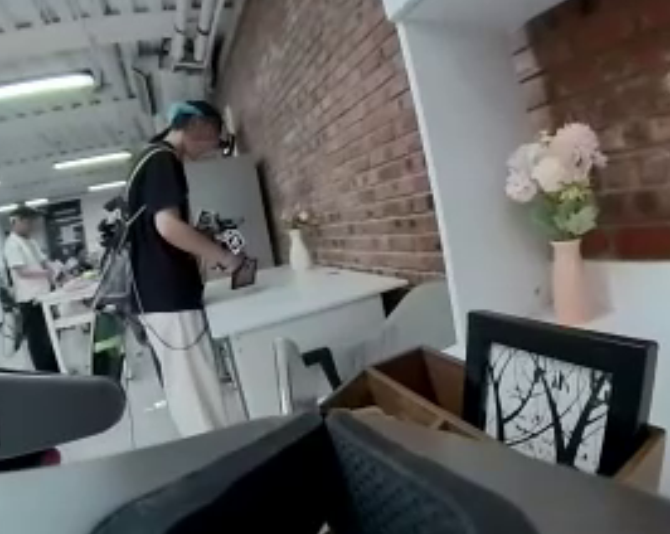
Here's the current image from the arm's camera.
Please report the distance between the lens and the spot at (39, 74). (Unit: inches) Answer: Maybe 108.8 inches.
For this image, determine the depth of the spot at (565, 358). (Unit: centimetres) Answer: I'd say 17.2 centimetres.
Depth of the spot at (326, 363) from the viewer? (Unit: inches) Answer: About 42.0 inches.
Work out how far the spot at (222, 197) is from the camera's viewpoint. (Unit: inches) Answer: Estimated at 96.3 inches.
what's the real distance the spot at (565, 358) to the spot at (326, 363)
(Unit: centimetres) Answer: Looks like 93.4 centimetres.
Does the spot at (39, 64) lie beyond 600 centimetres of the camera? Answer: no
